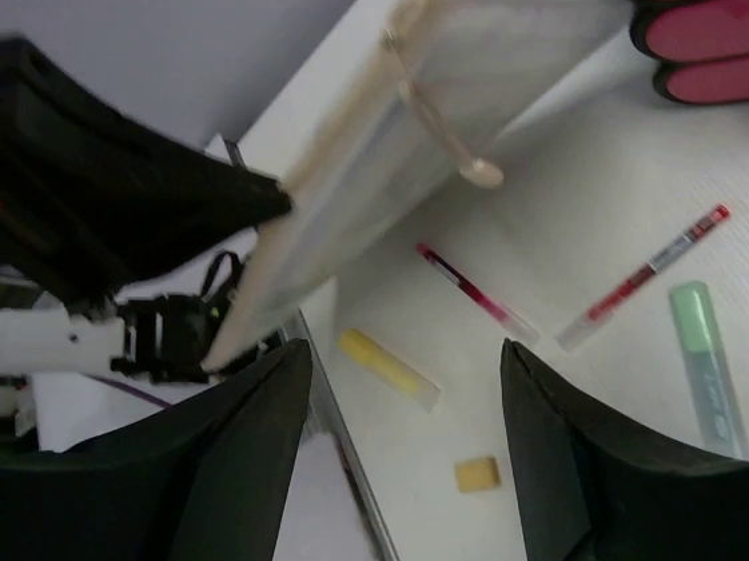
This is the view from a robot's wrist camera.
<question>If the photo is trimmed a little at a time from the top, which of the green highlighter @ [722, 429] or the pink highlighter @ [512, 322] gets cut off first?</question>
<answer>The pink highlighter</answer>
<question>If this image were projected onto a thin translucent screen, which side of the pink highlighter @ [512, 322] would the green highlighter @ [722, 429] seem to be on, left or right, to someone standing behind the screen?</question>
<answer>Left</answer>
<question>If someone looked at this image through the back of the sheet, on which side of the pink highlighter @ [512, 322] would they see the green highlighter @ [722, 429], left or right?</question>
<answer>Left</answer>
